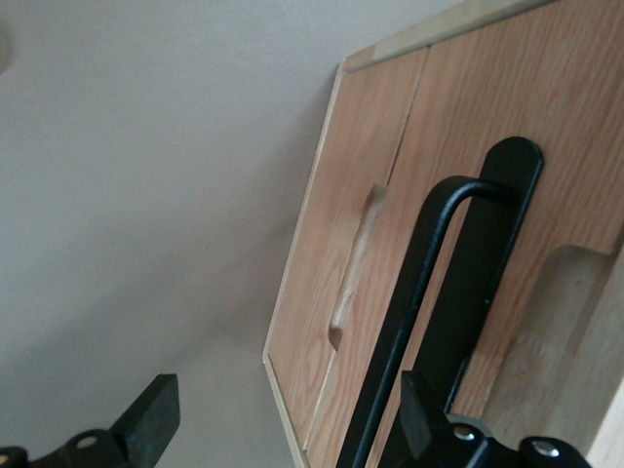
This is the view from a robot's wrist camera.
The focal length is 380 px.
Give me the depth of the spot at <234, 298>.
It's roughly 39 centimeters from the lens.
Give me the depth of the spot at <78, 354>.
It's roughly 36 centimeters from the lens.
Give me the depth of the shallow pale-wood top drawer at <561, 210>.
It's roughly 14 centimeters from the lens.
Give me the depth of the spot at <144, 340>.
It's roughly 38 centimeters from the lens.
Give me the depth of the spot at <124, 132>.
It's roughly 32 centimeters from the lens.
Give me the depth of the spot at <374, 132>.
It's roughly 27 centimeters from the lens.
